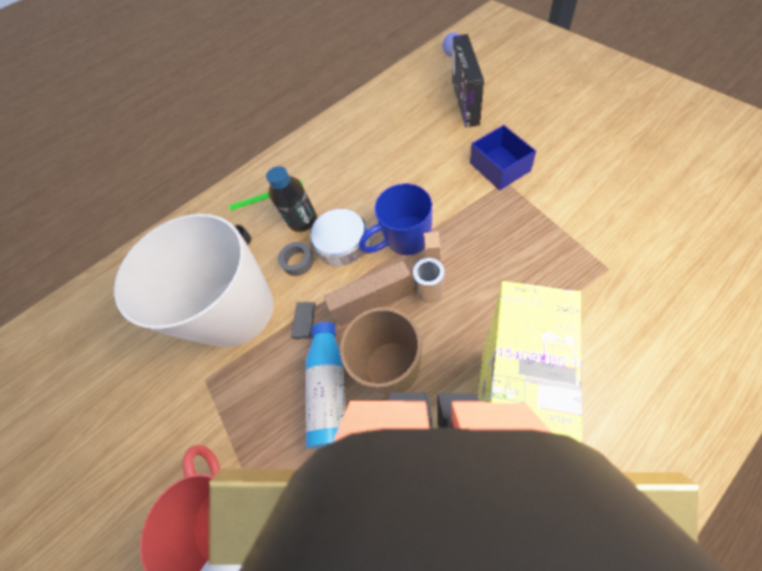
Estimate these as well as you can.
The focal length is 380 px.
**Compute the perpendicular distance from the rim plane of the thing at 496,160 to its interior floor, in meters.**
0.042

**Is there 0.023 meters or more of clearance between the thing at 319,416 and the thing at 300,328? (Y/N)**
N

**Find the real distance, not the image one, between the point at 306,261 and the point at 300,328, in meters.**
0.098

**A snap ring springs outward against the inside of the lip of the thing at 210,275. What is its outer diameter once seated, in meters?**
0.140

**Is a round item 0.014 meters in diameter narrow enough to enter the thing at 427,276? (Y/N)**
Y

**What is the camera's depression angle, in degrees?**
62

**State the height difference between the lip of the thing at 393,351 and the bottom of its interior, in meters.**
0.089

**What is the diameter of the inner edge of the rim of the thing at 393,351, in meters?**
0.078

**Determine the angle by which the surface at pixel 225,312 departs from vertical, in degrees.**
6

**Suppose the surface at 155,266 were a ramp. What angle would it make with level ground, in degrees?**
83

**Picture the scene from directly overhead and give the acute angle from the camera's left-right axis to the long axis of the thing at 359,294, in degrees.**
22

